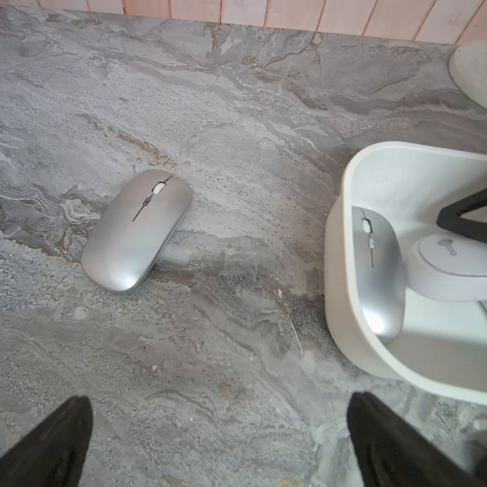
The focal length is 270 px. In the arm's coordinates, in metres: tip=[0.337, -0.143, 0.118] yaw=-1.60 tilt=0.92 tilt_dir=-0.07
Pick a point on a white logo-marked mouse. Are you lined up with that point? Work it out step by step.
White logo-marked mouse: pixel (470, 269)
Spot straight below the gripper: (211, 396)
Offset right in the picture ≈ 0.166 m
Offset up in the picture ≈ 0.070 m
Picture right, in the arm's axes = (cos(yaw), sin(yaw)) = (cos(-1.60), sin(-1.60)) = (-0.029, -1.000)
Picture up, in the arm's axes = (-sin(yaw), cos(yaw)) = (1.000, -0.029)
Move = offset right × picture right + offset up × picture up = 0.166 × (-0.029, -1.000) + 0.070 × (1.000, -0.029) = (0.065, -0.168) m
Target = tip + move = (0.337, -0.143) + (0.065, -0.168) = (0.402, -0.311) m
Distance to move = √(0.065² + (-0.168)²) = 0.180 m
Lined up (within 0.02 m)? 0.180 ≥ 0.02, so no
